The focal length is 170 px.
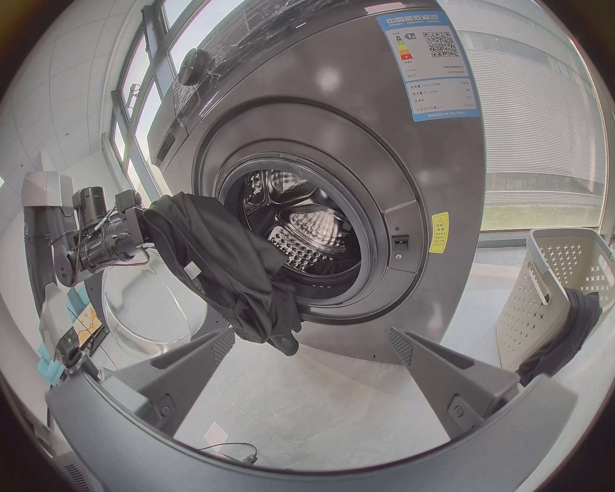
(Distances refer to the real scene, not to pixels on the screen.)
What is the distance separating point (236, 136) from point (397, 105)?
20.3cm

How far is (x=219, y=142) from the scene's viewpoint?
0.698ft

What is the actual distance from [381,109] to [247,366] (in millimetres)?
840

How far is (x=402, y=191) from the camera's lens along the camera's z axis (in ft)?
0.522

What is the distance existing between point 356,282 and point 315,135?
0.746 feet

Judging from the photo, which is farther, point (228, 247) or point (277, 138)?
point (228, 247)

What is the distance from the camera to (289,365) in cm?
53.8

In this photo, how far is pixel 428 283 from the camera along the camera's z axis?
20.6 centimetres

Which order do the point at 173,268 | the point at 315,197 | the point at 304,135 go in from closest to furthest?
1. the point at 304,135
2. the point at 173,268
3. the point at 315,197

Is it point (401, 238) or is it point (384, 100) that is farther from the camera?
point (401, 238)

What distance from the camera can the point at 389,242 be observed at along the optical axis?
20.7cm

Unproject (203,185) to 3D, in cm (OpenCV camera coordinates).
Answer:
(-20.8, -12.0, 28.6)

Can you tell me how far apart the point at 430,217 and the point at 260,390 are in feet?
2.351

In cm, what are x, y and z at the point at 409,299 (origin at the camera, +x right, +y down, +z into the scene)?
(16.4, 8.7, 23.8)

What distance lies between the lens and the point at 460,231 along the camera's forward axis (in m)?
0.147

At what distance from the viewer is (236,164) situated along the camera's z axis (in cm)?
22.8

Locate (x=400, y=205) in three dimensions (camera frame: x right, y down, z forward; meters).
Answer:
(0.104, -0.046, 0.170)

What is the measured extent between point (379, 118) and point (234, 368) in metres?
0.878

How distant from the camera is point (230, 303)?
228 millimetres

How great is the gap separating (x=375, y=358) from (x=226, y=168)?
0.617 meters

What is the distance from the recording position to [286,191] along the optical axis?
0.582m

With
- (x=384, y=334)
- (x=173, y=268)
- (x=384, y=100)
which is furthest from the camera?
(x=384, y=334)

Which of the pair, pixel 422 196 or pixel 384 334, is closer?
pixel 422 196
